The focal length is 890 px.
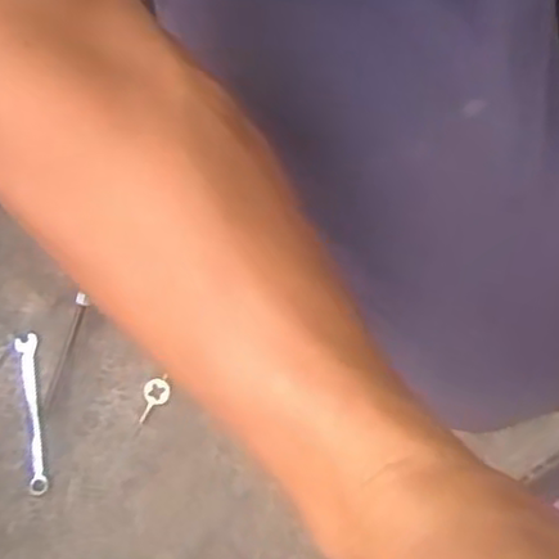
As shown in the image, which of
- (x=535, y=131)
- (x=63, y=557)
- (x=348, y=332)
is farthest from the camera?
(x=63, y=557)

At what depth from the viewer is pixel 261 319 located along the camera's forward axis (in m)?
0.265

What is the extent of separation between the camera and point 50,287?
0.643 m

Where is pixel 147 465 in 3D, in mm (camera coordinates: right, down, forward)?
(-94, 132, 625)

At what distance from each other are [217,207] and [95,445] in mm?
392

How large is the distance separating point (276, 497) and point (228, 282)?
381mm

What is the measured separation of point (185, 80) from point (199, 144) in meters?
0.026

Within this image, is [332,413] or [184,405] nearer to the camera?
[332,413]

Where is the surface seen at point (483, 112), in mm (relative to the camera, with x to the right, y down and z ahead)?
(85, -70, 372)

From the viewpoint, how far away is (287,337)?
0.261 meters

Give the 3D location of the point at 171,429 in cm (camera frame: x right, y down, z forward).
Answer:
(-7.7, 10.7, 62.8)

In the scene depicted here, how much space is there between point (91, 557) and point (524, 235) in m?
0.399

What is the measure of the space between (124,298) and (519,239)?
17.6 cm

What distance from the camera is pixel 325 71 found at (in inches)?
15.40

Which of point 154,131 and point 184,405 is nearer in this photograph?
point 154,131

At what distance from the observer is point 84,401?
0.628 metres

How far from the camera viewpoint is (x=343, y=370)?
0.851 feet

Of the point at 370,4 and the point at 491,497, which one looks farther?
the point at 370,4

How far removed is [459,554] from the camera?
0.728 ft

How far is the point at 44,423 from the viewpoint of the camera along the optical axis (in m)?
0.624

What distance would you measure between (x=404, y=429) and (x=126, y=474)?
1.341 ft

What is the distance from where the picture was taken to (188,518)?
61.9 cm

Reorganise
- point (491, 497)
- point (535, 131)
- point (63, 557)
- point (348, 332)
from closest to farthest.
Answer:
point (491, 497) < point (348, 332) < point (535, 131) < point (63, 557)
